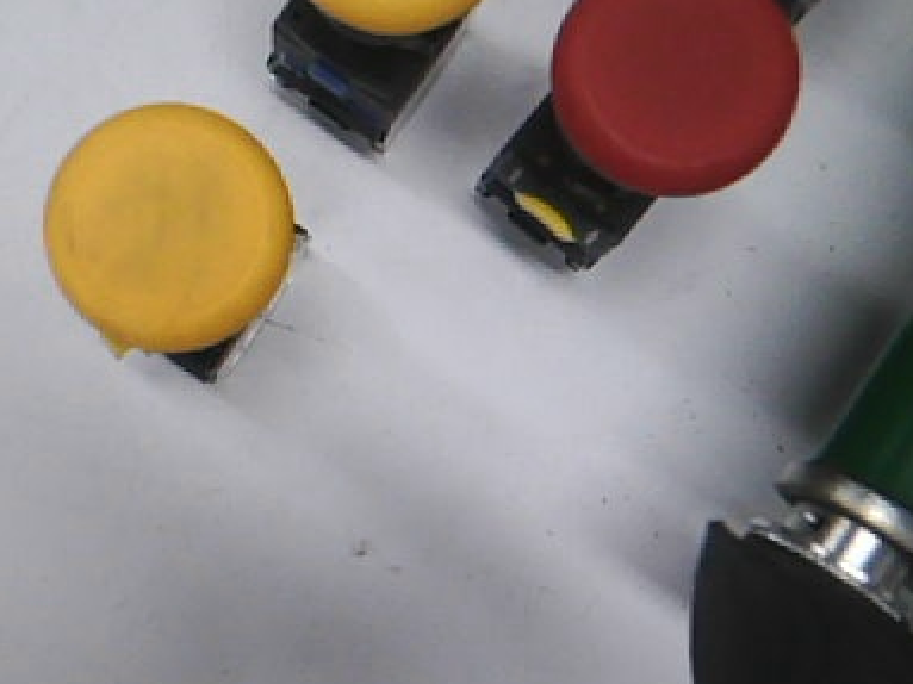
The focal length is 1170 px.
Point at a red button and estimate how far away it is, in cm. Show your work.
Pixel: (675, 63)
Edges: (554, 73), (799, 73)
Span in the image = 799 - 554 = 245 px
Real span ≈ 3.8 cm
Depth = focal length · real span / span in the image = 1170 · 3.8 / 245 = 18.1 cm
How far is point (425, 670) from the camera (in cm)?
25.0
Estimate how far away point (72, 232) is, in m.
0.179
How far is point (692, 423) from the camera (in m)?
0.255
